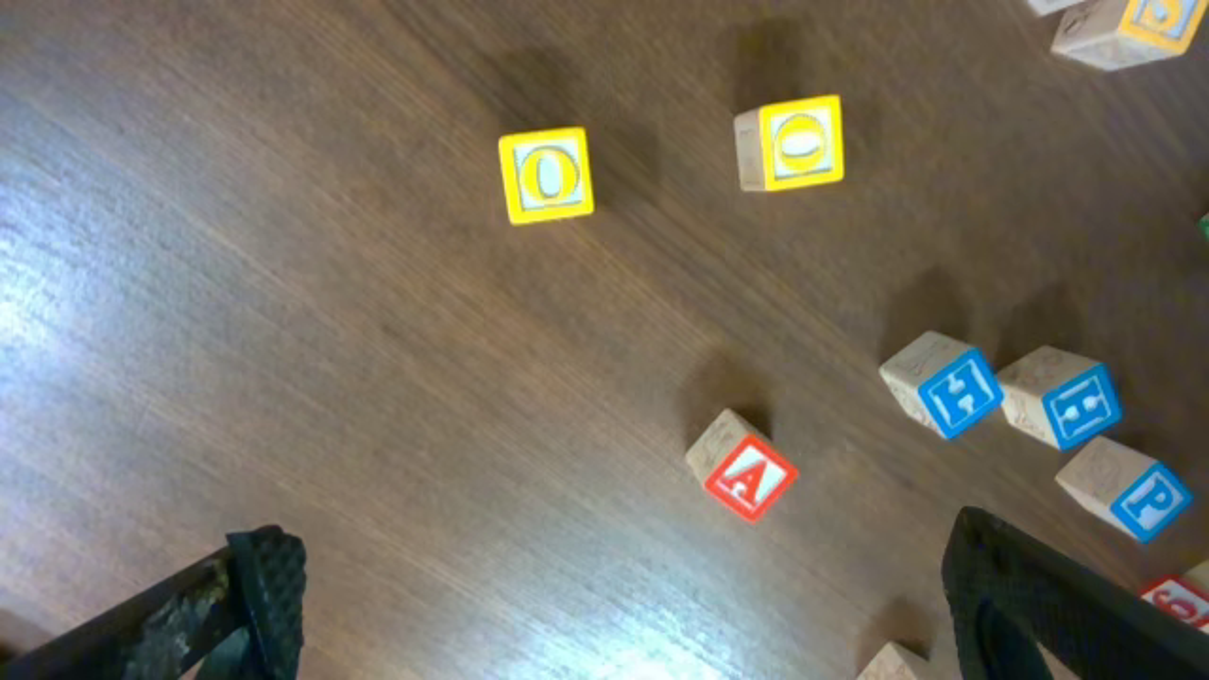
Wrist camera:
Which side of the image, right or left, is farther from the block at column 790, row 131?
Left.
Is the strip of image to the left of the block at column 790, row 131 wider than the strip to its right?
Yes.
